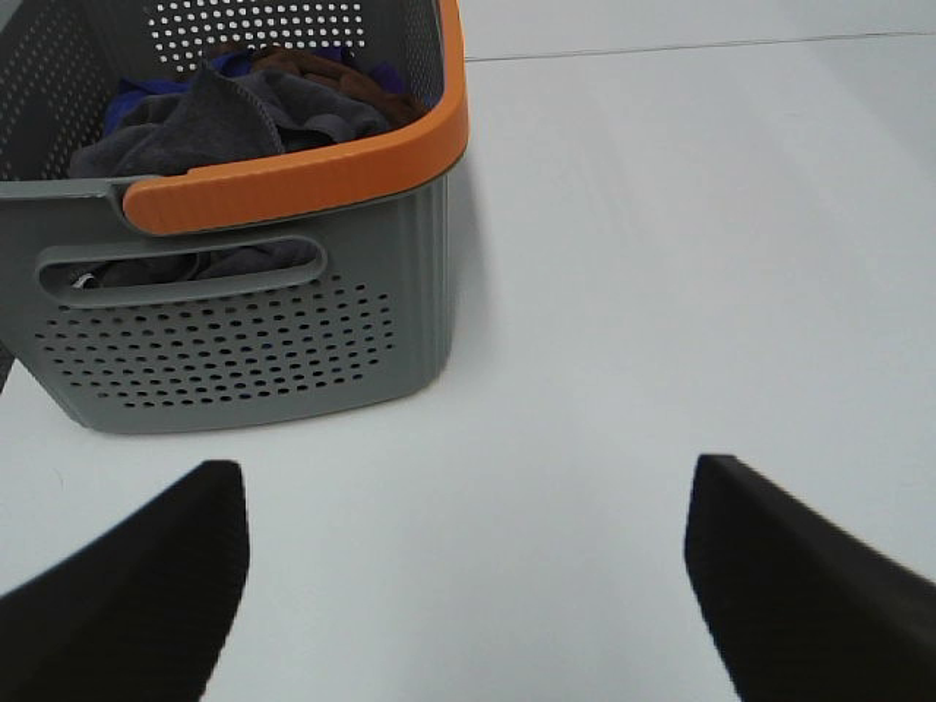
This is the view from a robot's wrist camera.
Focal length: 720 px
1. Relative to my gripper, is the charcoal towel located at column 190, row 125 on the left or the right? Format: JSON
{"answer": "left"}
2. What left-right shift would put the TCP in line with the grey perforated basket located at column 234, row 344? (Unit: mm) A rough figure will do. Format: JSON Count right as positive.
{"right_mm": -112}
